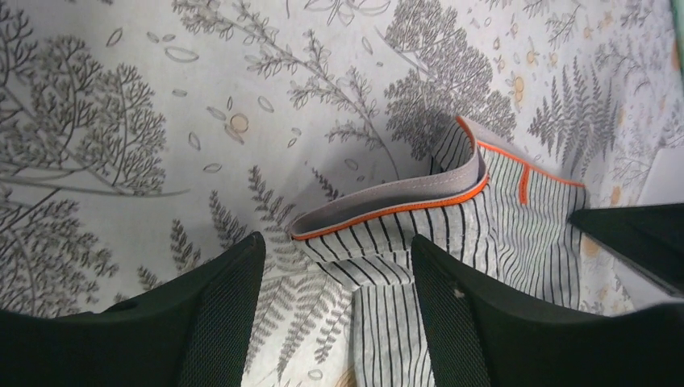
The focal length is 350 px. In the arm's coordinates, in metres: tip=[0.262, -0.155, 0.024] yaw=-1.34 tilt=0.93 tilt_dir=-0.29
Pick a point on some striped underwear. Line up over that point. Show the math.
Striped underwear: pixel (449, 213)
Spot straight below the gripper: (338, 240)
Offset right in the image ≈ 0.033 m
Offset up in the image ≈ 0.014 m
Image right, in the arm's axes = (cos(yaw), sin(yaw)) = (cos(-1.34), sin(-1.34)) = (0.229, -0.973)
Image up, in the arm's axes = (-sin(yaw), cos(yaw)) = (0.973, 0.229)
Move = offset right · image right + offset up · image up = 0.033 · (0.229, -0.973) + 0.014 · (0.973, 0.229) = (0.021, -0.029) m
Goal = tip + move = (0.262, -0.155) + (0.021, -0.029) = (0.283, -0.184) m
Distance to move = √(0.021² + (-0.029)²) = 0.036 m
Lined up to begin with (within 0.02 m)? 0.036 ≥ 0.02, so no
